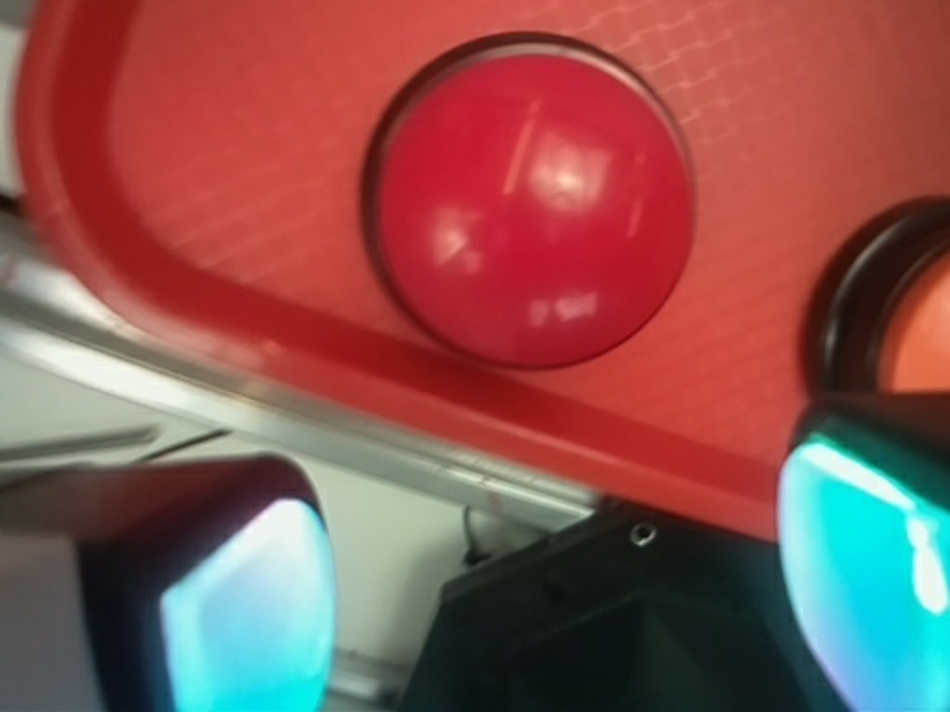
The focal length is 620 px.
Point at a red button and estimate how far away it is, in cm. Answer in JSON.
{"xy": [530, 199], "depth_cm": 13.0}
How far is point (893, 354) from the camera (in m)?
0.154
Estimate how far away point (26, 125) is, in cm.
12.9
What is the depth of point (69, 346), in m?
0.151
